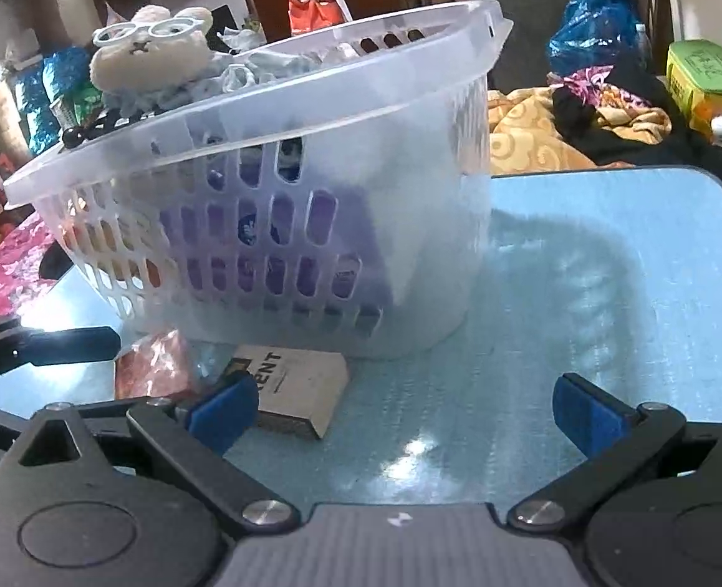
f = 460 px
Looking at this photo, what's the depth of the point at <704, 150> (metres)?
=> 0.699
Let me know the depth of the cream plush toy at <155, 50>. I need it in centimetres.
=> 15.2
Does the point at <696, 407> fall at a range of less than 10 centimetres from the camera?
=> no
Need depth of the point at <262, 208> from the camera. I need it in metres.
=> 0.166
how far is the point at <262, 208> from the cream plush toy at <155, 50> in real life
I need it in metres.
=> 0.079
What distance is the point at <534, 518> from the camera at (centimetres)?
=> 5.5
